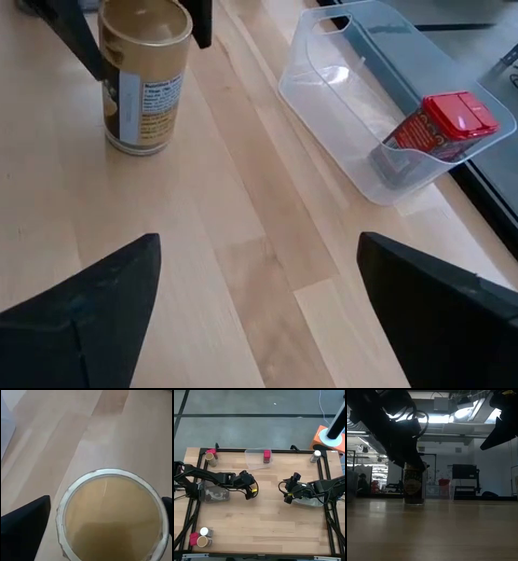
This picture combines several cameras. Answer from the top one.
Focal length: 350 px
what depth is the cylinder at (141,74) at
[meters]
About 0.217 meters.
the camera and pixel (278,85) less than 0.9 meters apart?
Yes
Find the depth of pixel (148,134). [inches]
Close to 10.4 inches.
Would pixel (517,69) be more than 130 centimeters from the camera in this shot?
Yes
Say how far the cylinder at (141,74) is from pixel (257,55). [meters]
Around 0.226 meters.
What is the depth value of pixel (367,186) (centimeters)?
It's roughly 34.7 centimeters from the lens.
